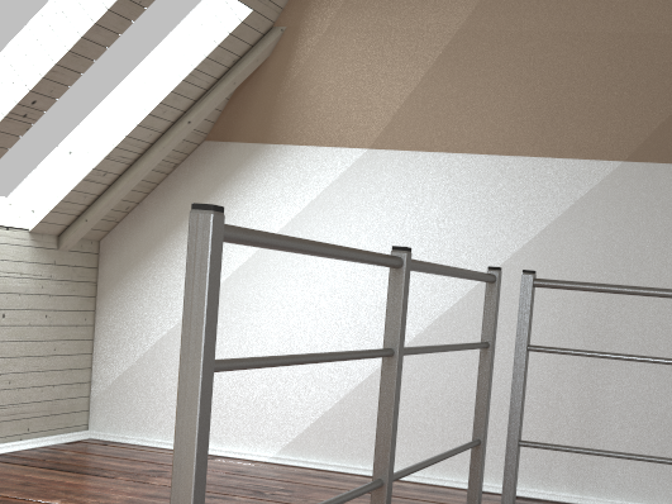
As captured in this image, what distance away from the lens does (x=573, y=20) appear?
3906 mm

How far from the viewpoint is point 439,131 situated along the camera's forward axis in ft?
14.2

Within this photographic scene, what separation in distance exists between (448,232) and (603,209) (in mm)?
604

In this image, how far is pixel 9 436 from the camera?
440 cm

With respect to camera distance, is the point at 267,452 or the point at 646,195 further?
the point at 267,452

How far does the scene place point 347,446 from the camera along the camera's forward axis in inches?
175

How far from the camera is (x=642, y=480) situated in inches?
158

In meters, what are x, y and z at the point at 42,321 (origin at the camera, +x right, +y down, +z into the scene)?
(-1.16, 0.28, 4.56)

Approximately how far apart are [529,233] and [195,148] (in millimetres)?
1459

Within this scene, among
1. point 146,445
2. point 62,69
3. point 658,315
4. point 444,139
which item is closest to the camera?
point 62,69

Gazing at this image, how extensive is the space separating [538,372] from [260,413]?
1180 mm

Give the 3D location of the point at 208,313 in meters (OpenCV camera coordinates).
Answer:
(-0.16, 0.08, 1.38)

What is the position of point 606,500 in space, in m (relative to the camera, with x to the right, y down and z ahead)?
(1.01, 0.93, 4.04)

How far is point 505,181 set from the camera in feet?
14.0

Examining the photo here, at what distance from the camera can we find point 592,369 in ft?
13.5

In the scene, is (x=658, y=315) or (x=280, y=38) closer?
(x=658, y=315)

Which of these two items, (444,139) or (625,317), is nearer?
(625,317)

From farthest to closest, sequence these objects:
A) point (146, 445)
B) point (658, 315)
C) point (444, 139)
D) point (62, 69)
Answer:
1. point (146, 445)
2. point (444, 139)
3. point (658, 315)
4. point (62, 69)

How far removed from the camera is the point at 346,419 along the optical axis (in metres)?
4.46

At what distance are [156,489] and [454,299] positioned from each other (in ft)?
4.42

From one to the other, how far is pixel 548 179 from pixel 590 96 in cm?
36

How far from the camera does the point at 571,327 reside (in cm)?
415

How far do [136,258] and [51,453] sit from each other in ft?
3.03
